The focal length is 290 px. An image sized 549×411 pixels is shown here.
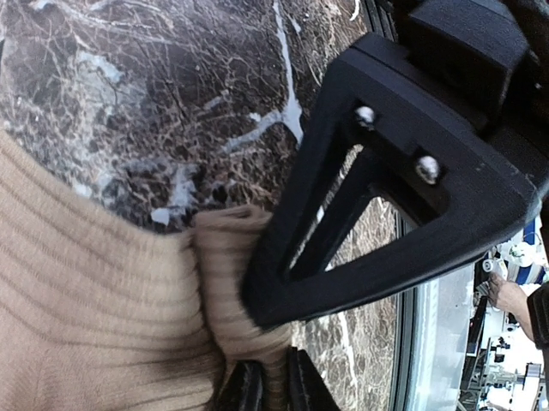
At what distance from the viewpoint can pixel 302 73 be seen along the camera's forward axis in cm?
13.7

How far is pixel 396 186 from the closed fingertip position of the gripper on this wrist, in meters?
0.075

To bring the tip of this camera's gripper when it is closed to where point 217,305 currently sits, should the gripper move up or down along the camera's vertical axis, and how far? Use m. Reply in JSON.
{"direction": "up", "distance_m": 0.024}

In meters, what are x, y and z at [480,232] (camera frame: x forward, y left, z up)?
(0.050, -0.044, -0.005)

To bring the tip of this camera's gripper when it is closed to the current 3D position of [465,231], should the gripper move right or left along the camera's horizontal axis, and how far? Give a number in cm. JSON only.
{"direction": "right", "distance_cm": 3.9}

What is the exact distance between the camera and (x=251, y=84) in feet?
0.367

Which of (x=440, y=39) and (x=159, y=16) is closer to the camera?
(x=440, y=39)

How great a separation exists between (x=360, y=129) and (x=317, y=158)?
0.014m

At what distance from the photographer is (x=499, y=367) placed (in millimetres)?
2066

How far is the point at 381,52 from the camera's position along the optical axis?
7.0cm

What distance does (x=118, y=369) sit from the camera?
0.066 m

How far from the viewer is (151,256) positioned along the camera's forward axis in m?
0.077

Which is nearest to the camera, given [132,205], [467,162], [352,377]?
[467,162]

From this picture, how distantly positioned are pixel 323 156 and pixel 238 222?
35mm

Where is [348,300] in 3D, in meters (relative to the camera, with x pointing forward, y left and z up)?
(0.070, -0.020, -0.024)

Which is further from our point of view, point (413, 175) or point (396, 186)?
point (396, 186)

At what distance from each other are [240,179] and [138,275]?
0.162ft

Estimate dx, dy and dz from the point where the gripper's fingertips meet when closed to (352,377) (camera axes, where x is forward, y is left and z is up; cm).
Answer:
(6.2, -5.0, -5.0)

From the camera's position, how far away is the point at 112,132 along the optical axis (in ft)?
0.240

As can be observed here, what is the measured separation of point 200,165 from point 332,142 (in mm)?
43

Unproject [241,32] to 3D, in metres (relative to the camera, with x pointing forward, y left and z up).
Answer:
(0.110, 0.011, 0.074)

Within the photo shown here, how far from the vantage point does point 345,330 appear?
0.487 ft

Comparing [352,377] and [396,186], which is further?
[352,377]

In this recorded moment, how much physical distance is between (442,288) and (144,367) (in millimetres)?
339

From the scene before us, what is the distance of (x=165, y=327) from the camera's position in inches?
3.07

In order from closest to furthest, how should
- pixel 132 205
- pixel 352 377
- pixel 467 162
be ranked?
pixel 467 162, pixel 132 205, pixel 352 377

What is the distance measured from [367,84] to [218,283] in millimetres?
71
